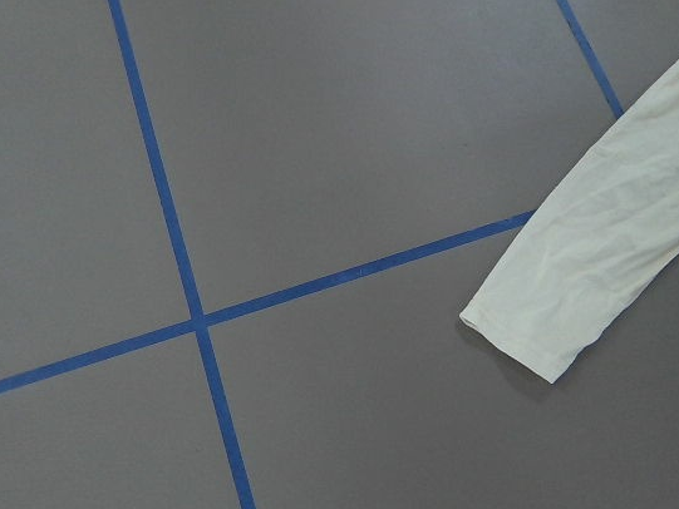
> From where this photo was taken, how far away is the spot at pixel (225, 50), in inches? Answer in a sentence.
The depth is 21.1 in.
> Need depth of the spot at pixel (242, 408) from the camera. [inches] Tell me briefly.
Somewhere near 17.5 in.
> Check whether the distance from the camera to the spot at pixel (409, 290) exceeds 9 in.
Yes.
